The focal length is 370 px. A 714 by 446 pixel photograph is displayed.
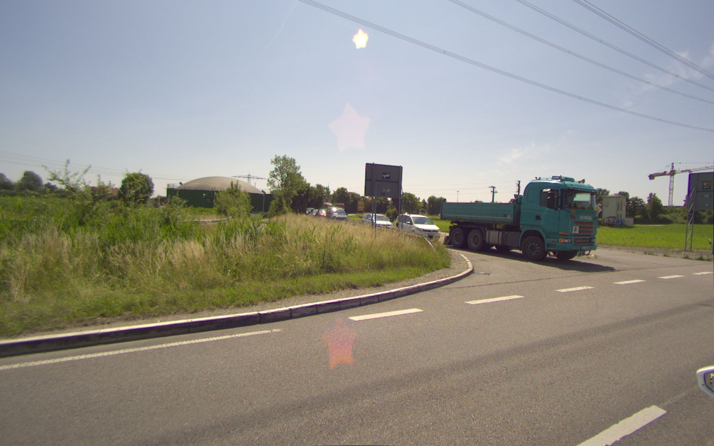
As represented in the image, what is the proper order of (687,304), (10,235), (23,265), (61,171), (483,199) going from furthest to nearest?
(483,199), (61,171), (687,304), (10,235), (23,265)

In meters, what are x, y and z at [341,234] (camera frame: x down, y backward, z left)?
(0.30, -13.13, 0.66)

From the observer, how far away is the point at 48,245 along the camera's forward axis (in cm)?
650

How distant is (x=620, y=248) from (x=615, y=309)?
2068 centimetres

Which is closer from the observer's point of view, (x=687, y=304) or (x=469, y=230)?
(x=687, y=304)

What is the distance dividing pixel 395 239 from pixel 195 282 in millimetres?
7741

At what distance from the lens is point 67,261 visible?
7.15 meters

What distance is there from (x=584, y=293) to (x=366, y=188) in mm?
11694

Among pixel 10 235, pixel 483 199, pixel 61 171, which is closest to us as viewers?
pixel 10 235

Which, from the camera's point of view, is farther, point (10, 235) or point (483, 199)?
point (483, 199)

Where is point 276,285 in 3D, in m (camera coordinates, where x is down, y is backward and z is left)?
(1.08, -6.88, 1.57)

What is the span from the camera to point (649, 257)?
60.1ft

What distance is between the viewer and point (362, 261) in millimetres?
10421

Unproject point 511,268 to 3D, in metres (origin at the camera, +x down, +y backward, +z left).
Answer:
(1.38, -12.18, -5.04)

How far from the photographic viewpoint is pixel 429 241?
14.6 metres

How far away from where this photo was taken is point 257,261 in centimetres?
872

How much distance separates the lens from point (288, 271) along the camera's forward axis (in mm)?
8696

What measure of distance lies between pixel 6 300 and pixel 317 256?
565 cm

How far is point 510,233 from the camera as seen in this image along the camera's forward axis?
54.3 feet

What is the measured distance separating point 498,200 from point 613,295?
9.41 meters

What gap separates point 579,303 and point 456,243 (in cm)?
1247

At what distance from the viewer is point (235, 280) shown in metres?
7.49

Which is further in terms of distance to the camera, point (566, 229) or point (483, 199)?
point (483, 199)
